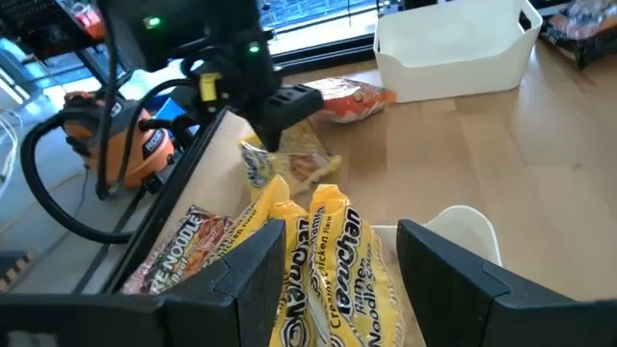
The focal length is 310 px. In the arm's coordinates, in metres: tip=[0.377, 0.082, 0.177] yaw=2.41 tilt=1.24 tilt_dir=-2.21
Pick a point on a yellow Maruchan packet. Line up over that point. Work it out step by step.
Yellow Maruchan packet: at (354, 303)
Spot straight below the gripper: (375, 339)
Error right in the image ≈ -0.008 m
Error up in the image ≈ 0.018 m
Image right, in the arm's axes = (cos(yaw), sin(yaw)) = (cos(2.41), sin(2.41)) = (-0.744, 0.668)
Image up, in the arm's axes = (-sin(yaw), cos(yaw)) = (-0.668, -0.744)
Move = error right * image right + error up * image up = -0.008 * (-0.744, 0.668) + 0.018 * (-0.668, -0.744) = (-0.006, -0.019) m
Target = tip + move = (0.377, 0.082) + (-0.006, -0.019) = (0.371, 0.063) m
Distance to move = sqrt((-0.006)^2 + (-0.019)^2) = 0.01992 m
Already lined up (within 0.02 m)? 0.01992 < 0.02, so yes
